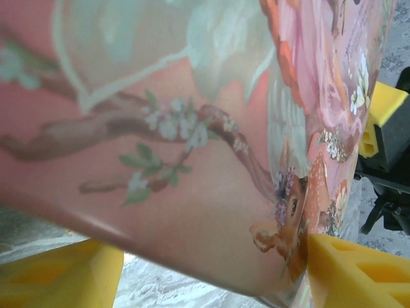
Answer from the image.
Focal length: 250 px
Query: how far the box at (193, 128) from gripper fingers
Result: roughly 5.9 centimeters
